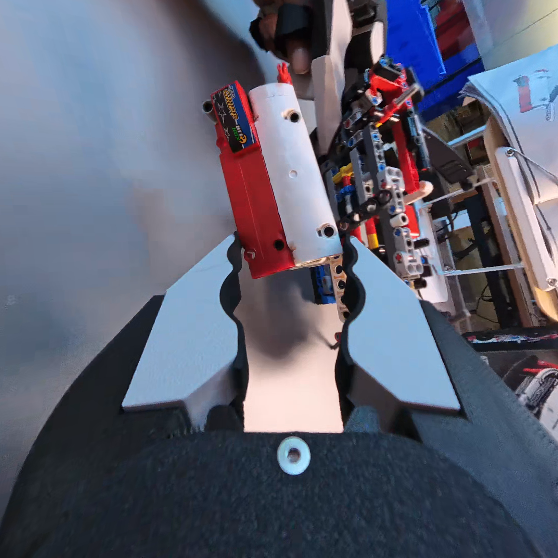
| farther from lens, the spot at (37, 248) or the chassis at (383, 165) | chassis at (383, 165) |
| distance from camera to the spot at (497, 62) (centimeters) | 327.2 |
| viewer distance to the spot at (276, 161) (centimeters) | 13.4 |
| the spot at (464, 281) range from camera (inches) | 142.8 |
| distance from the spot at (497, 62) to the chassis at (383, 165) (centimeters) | 501.0 |
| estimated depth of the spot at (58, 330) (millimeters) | 128 |
